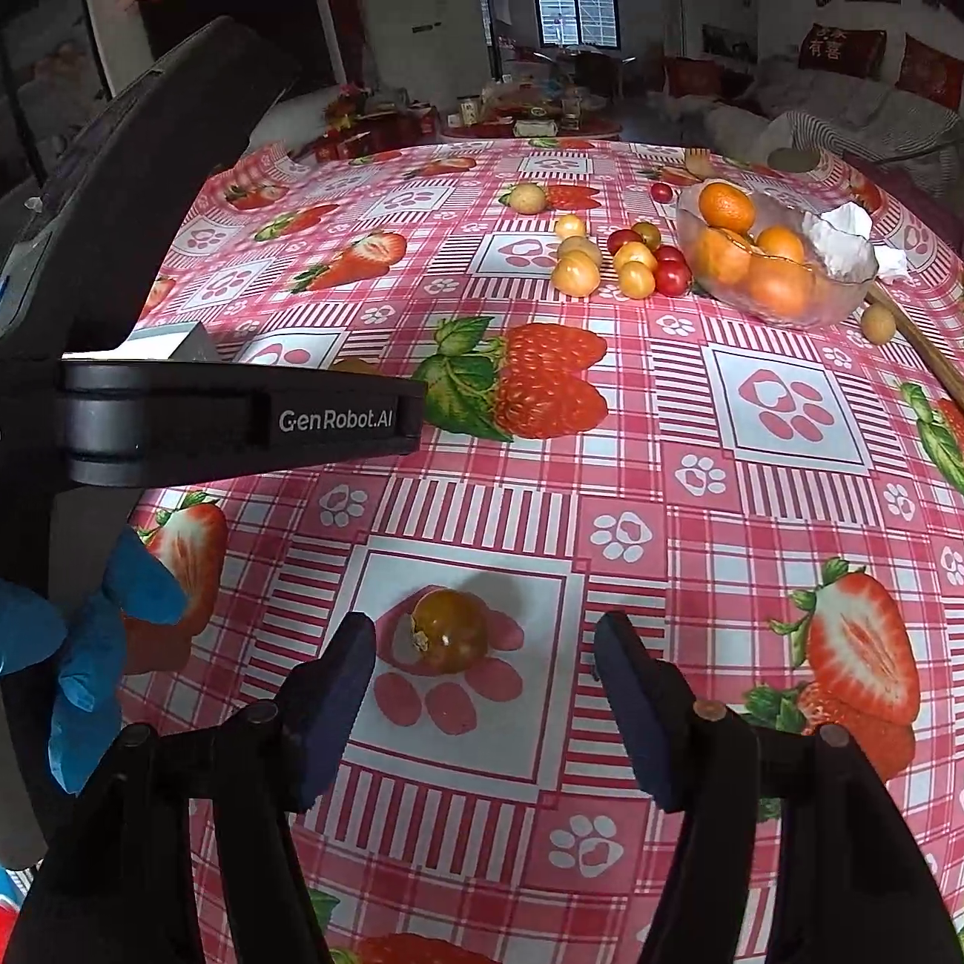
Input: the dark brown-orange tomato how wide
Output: about 2.0 cm
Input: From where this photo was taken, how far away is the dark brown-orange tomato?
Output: about 11.3 cm
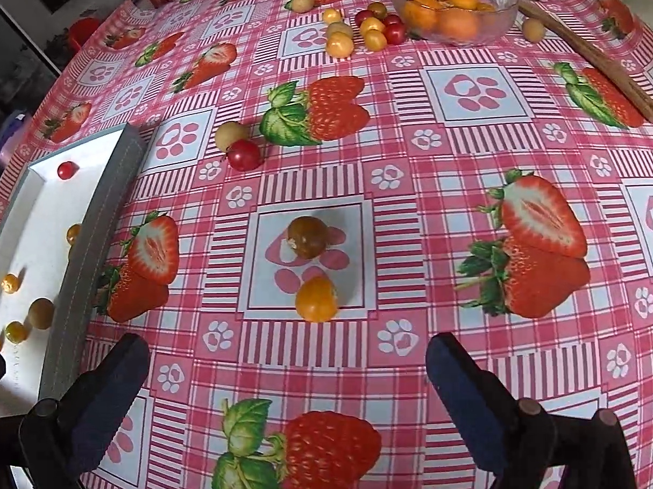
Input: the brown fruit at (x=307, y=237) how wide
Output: about 2.4 cm
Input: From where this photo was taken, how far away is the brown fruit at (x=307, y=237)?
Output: about 17.0 cm
